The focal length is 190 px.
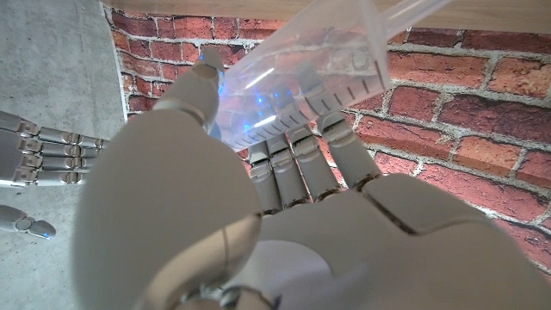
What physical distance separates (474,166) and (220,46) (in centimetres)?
73.1

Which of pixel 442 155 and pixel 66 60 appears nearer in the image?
pixel 442 155

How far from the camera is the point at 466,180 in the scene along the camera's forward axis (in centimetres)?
38.3

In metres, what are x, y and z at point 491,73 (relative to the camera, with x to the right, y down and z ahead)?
(0.417, -0.151, 0.363)

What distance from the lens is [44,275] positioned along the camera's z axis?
73.6 cm

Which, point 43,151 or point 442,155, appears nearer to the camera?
point 43,151

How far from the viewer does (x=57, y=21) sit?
595 millimetres

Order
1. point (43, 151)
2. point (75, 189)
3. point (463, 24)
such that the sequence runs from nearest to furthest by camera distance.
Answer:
1. point (43, 151)
2. point (463, 24)
3. point (75, 189)

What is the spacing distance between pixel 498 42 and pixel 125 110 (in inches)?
43.29

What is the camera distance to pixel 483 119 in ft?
1.207

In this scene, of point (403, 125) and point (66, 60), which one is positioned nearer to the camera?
point (403, 125)

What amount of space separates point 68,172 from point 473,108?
710 mm

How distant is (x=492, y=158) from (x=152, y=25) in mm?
1082

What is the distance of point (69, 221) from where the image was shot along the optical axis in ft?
2.503

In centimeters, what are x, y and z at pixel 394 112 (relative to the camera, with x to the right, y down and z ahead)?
(27.4, -9.7, 42.5)

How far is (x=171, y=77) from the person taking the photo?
2.558 ft

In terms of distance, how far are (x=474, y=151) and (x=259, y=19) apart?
0.591 metres

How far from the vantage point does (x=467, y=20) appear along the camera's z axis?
1.126 ft

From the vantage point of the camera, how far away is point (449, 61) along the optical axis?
0.384 metres

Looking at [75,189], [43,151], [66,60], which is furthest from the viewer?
[75,189]

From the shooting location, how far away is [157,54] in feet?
2.550

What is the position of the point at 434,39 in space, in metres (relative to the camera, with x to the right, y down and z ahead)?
(0.339, -0.231, 0.398)

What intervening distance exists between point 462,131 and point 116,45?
43.61 inches
